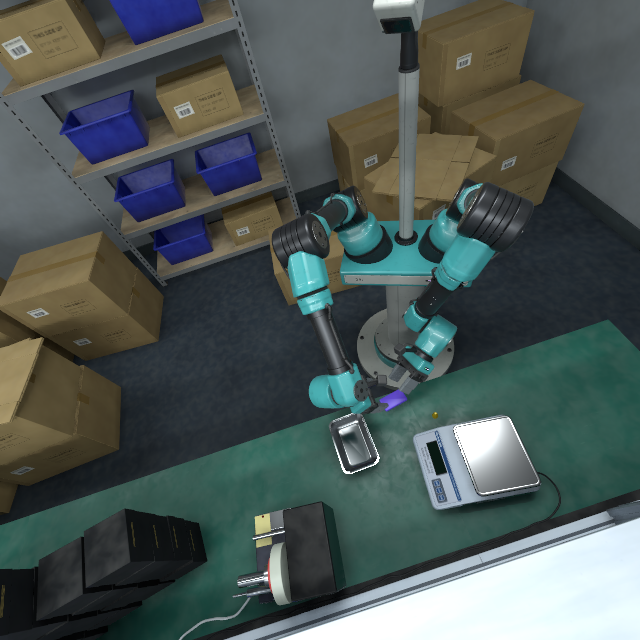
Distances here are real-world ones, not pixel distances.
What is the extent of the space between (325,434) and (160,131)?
6.698 feet

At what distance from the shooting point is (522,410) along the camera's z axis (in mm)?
968

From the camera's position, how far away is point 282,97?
2294 millimetres

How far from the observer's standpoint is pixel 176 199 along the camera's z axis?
88.46 inches

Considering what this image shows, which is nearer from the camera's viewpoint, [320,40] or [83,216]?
[320,40]

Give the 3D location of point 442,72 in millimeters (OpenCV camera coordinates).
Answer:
(715, -1444, 1982)

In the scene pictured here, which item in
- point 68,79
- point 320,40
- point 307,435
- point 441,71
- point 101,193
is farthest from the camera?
point 101,193

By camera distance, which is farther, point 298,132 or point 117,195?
point 298,132

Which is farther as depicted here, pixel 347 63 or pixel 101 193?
pixel 101 193

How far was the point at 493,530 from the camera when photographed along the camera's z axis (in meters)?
0.829

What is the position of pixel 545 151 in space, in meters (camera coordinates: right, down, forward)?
(1.345, -1.005, 2.027)

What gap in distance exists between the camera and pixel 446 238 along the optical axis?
1.159 meters

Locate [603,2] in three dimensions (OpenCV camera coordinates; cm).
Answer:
(150.0, -168.0, 179.9)

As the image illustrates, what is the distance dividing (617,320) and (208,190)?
2.598m

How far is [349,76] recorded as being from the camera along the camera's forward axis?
2301mm

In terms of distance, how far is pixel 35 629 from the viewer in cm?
63.0

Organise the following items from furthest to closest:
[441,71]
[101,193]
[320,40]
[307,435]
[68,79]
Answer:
[101,193] > [320,40] > [441,71] > [68,79] > [307,435]

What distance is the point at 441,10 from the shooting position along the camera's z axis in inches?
84.62

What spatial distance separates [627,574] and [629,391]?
0.641m

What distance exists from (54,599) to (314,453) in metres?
0.623

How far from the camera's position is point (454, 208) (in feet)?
3.514

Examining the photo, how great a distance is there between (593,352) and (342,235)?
87.6cm

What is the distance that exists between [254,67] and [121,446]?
86.56 inches
